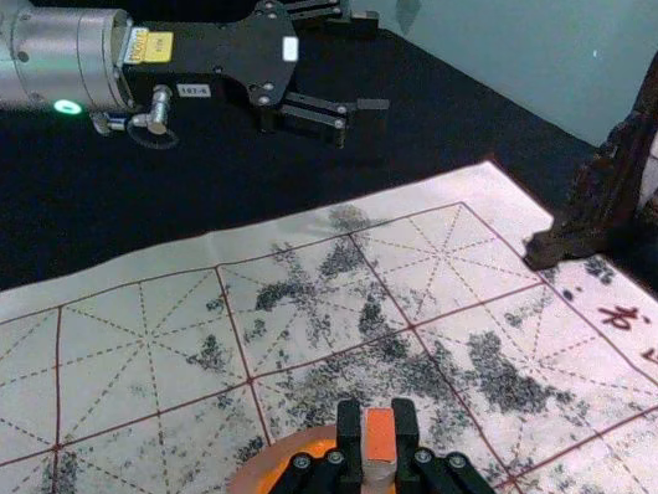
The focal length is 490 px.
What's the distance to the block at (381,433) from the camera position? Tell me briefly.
15 cm, roughly.
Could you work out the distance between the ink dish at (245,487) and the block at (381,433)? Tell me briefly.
I'd say 9 cm.
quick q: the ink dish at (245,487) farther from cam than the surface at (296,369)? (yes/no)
No
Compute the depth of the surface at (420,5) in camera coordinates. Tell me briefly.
65 cm from the camera.
